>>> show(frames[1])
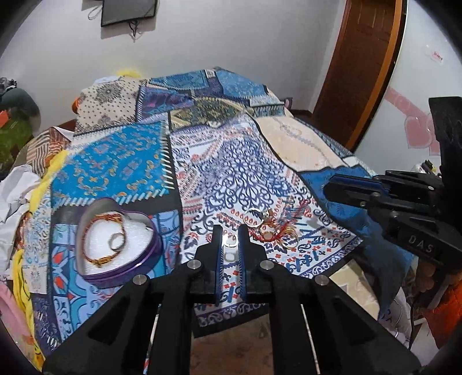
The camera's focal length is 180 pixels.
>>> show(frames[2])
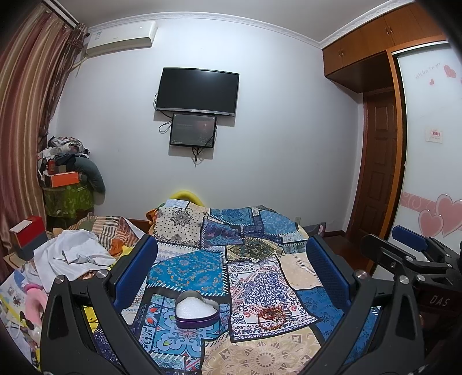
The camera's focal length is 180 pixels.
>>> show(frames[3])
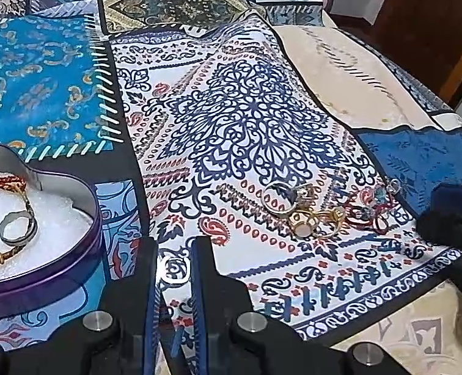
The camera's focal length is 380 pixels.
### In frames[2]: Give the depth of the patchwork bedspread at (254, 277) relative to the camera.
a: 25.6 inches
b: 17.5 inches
b: 17.5 inches

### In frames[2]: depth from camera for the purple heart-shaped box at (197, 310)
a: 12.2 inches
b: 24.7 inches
a: 12.2 inches

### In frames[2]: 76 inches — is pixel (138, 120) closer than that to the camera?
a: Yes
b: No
a: Yes

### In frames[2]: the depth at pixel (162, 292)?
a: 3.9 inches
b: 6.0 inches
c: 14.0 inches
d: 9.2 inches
c: 14.0 inches

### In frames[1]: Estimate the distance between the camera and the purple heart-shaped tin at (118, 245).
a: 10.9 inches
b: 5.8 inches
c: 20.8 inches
b: 5.8 inches

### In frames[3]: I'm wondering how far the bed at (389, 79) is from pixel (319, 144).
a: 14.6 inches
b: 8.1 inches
b: 8.1 inches

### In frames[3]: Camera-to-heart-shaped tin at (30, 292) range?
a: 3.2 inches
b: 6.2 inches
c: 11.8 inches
b: 6.2 inches

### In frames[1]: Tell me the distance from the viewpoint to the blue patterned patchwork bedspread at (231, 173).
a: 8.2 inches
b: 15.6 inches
a: 8.2 inches

